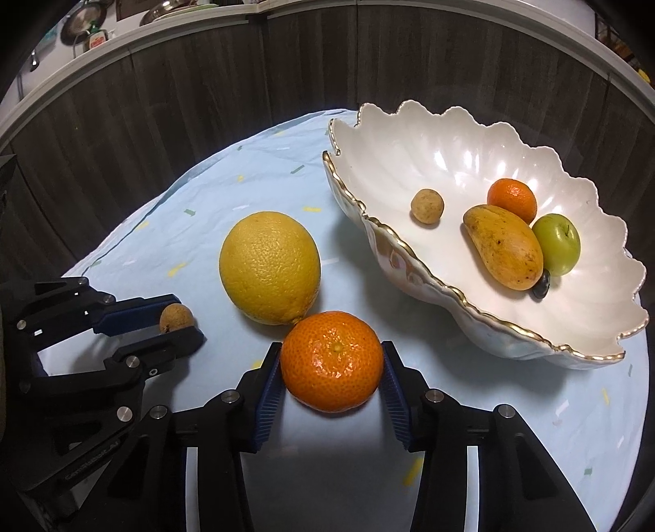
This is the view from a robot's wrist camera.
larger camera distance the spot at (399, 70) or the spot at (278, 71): spot at (278, 71)
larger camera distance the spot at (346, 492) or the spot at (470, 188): spot at (470, 188)
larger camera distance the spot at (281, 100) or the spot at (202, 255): spot at (281, 100)
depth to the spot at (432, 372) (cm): 12.2
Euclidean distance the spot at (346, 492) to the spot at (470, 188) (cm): 26.8
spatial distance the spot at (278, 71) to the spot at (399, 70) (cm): 43.2
